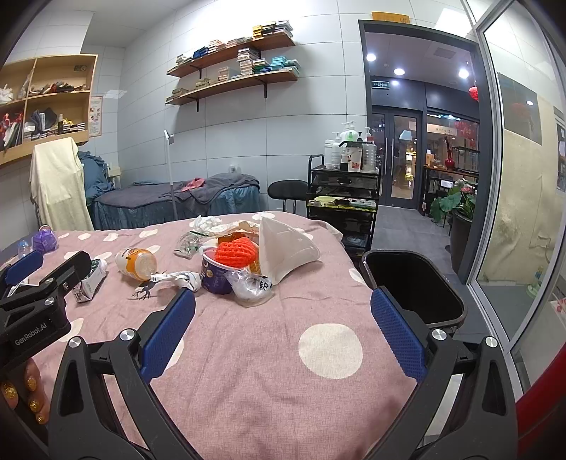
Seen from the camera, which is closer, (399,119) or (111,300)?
(111,300)

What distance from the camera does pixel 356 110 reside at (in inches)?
49.08

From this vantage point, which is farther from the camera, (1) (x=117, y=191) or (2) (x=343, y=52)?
(1) (x=117, y=191)

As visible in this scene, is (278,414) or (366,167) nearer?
(278,414)

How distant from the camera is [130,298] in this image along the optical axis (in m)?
0.278

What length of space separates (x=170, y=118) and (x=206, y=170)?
2.464 ft

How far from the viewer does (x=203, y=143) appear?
5.685 ft

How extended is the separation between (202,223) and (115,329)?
13.93 inches

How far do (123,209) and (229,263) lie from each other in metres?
1.496

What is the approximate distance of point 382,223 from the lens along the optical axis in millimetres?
3189

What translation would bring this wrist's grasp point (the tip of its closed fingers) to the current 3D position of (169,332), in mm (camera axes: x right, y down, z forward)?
(-51, 9, -52)

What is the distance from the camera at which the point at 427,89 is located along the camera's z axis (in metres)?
3.027

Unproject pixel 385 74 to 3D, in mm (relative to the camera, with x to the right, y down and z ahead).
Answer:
(2046, -3101, 3210)

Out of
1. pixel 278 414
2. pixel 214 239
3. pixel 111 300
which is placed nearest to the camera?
pixel 278 414

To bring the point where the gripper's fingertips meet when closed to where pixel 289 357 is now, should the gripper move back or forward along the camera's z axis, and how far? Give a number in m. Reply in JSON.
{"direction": "forward", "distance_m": 0.059}

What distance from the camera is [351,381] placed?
157mm

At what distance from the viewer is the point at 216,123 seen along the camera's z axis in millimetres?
1631

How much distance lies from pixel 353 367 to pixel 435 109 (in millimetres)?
4953

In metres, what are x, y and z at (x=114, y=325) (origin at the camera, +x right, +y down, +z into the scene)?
(-0.247, 0.140, 0.222)

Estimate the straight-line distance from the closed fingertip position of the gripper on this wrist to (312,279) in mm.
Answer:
217

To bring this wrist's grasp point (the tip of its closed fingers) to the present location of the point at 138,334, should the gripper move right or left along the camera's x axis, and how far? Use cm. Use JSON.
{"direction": "left", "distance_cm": 5.8}

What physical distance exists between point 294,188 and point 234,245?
1.080 meters

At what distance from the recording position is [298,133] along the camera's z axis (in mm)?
1443

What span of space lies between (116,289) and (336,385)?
0.412m

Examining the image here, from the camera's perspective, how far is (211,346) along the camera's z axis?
0.206 meters

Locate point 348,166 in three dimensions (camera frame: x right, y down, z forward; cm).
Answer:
(30.2, -29.5, 96.1)

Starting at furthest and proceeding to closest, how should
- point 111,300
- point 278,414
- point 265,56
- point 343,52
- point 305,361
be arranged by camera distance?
1. point 265,56
2. point 343,52
3. point 111,300
4. point 305,361
5. point 278,414
